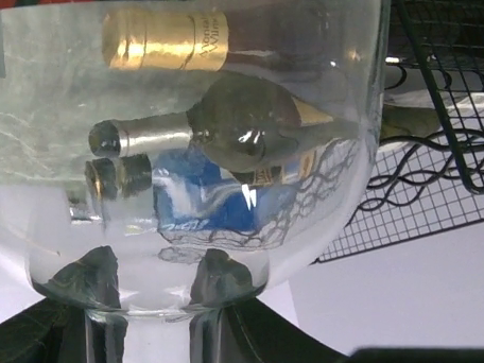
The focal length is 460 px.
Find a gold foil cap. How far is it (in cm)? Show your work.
Location: (172, 40)
Edge pixels: (102, 38), (227, 40)
Apparent span = √((227 − 102)² + (40 − 38)²) = 125 px
Real span ≈ 1.8 cm
Distance from the camera = focal length × real span ÷ apparent span = 460 × 1.8 ÷ 125 = 6.6 cm
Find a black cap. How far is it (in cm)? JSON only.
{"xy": [103, 134], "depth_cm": 7.1}
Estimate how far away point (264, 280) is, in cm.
8.9
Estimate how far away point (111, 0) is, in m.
0.065
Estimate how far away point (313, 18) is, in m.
0.069
